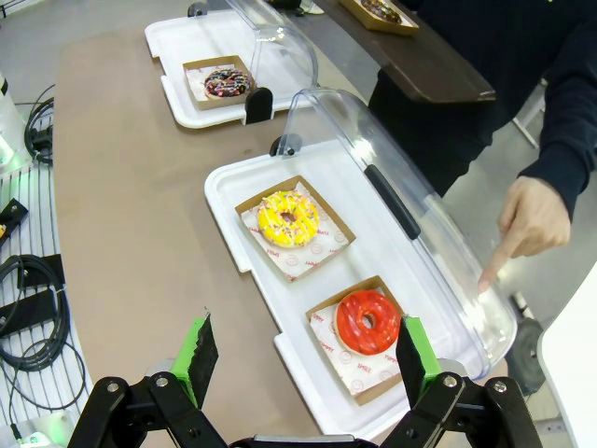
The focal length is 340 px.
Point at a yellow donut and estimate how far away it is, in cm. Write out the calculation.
Position in the image: (286, 214)
Edge pixels: (257, 219), (318, 219)
Apparent span = 318 - 257 = 61 px
True span ~ 9.4 cm
Distance = focal length * true span / apparent span = 340 * 9.4 / 61 = 52.4 cm
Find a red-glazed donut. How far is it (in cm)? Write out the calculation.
Position in the image: (361, 310)
Edge pixels: (367, 290), (367, 355)
Apparent span = 355 - 290 = 65 px
True span ~ 9.0 cm
Distance = focal length * true span / apparent span = 340 * 9.0 / 65 = 47.1 cm
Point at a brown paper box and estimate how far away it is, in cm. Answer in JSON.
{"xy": [371, 22], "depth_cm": 50.3}
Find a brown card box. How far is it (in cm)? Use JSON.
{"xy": [371, 284], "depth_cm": 48.3}
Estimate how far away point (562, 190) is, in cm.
30.5
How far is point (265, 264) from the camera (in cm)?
48.1
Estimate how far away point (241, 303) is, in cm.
45.9
